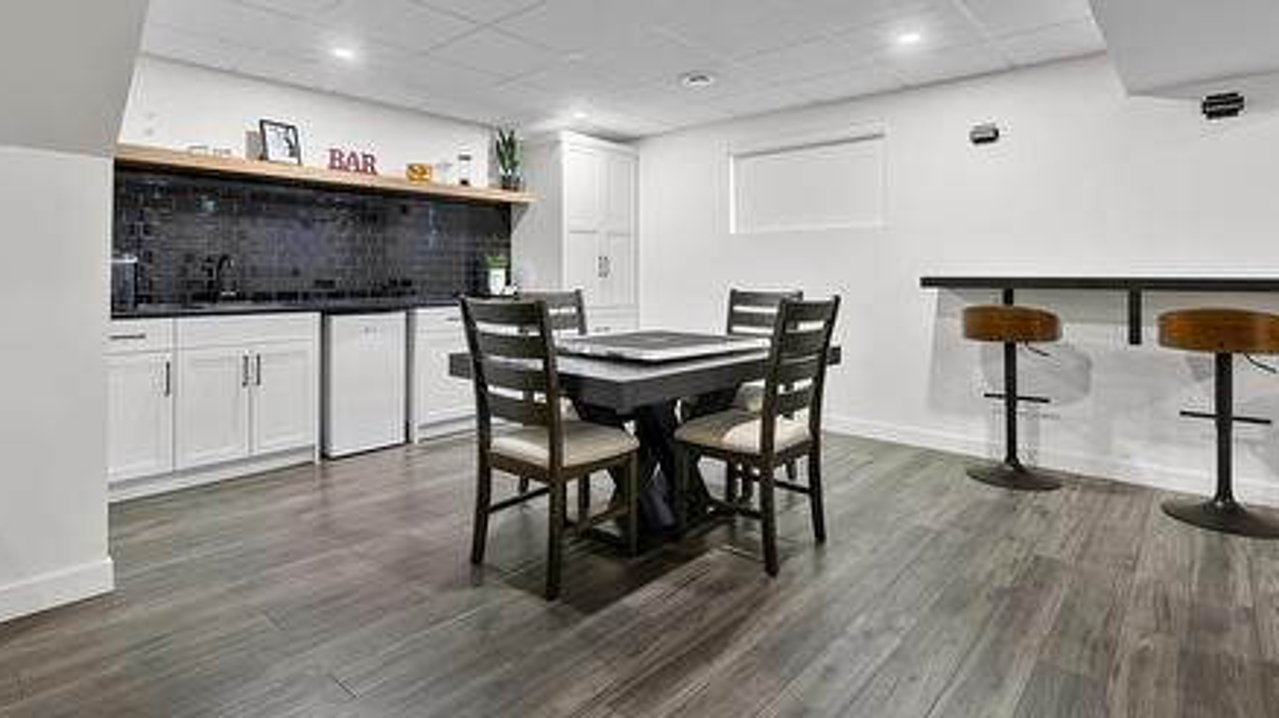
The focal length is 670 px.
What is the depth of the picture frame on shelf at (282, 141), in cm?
423.4
